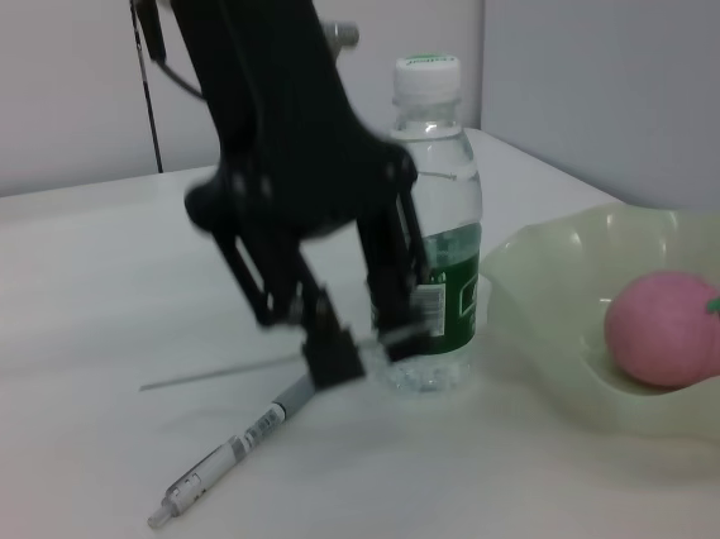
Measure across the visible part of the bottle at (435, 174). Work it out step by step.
Physical size ≈ 17.7 cm
Edge pixels: (430, 391), (439, 54)
Apparent size = √((439 - 430)² + (391 - 54)²) = 337 px
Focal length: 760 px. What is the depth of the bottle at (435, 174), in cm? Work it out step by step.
Distance from the camera = focal length · physical size / apparent size = 760 · 17.7 / 337 = 39.9 cm
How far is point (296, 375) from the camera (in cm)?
45.5
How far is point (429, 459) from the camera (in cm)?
38.2
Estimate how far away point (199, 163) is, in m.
0.823
